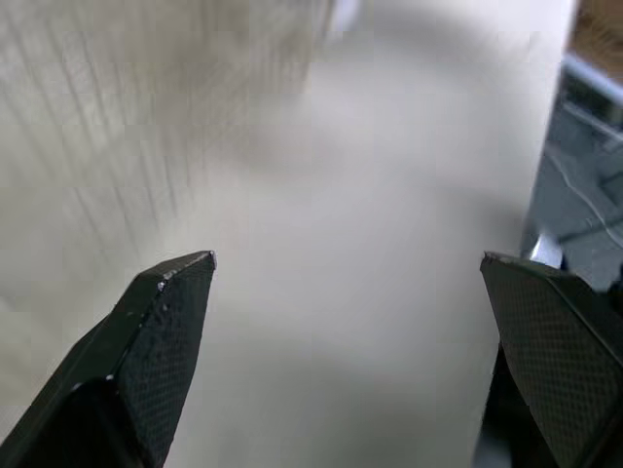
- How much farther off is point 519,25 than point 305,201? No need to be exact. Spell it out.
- fifteen centimetres
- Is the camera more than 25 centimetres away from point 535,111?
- yes
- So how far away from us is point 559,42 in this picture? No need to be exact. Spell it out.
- forty centimetres
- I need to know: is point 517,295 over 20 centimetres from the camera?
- no
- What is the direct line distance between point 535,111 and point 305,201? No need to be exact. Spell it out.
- twenty-five centimetres
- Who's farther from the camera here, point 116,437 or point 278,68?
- point 278,68
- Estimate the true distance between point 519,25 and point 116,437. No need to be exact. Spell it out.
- forty-eight centimetres
